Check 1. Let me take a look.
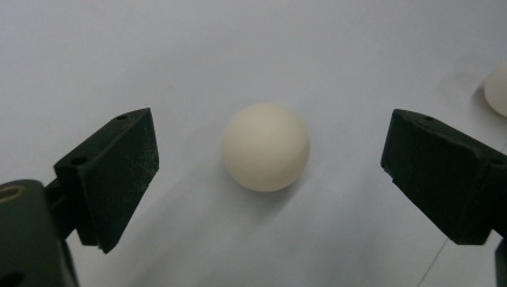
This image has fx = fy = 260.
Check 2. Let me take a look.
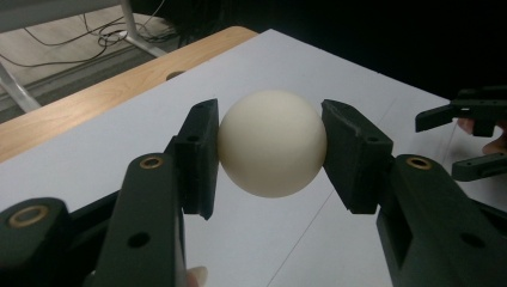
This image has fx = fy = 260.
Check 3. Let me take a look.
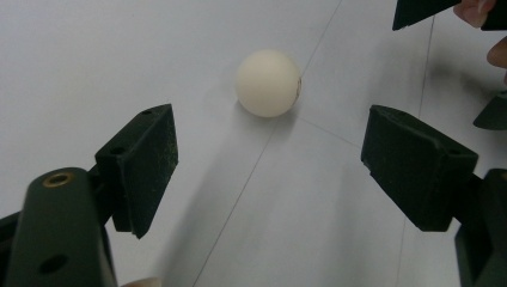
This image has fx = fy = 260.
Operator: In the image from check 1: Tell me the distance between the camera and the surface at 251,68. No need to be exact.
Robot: Roughly 16cm from the viewpoint.
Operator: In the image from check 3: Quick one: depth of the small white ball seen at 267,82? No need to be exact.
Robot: The depth is 14cm.
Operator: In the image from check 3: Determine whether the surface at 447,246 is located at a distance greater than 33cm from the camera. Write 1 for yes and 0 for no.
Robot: 0
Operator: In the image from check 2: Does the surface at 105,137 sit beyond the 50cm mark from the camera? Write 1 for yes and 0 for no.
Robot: 0
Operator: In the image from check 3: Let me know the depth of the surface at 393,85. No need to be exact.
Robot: The camera is 21cm from the surface at 393,85.
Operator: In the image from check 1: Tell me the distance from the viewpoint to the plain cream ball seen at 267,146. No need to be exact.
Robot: I'd estimate 10cm.
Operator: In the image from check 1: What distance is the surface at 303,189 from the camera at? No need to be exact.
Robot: Looks like 13cm.
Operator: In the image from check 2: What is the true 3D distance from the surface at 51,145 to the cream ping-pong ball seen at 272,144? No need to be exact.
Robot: approx 33cm
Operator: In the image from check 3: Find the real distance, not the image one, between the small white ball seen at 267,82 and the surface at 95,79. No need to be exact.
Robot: approx 11cm
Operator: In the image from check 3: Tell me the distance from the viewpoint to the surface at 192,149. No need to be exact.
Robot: Looks like 15cm.
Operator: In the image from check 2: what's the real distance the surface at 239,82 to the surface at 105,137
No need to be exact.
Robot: About 22cm, straight-line.
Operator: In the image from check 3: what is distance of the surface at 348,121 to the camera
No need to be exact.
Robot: Close to 18cm.
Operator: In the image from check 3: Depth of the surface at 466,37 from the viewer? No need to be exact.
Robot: Maybe 27cm.
